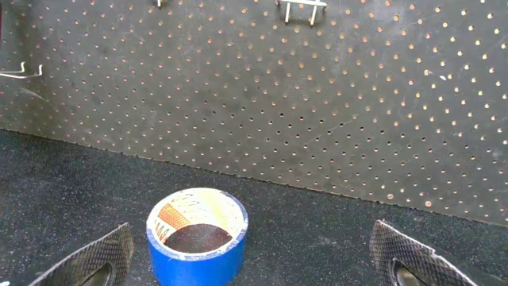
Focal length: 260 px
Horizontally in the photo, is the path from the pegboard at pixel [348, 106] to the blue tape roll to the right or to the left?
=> left
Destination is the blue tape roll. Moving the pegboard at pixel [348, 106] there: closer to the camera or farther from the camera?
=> closer
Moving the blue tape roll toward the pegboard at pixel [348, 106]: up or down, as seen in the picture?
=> up
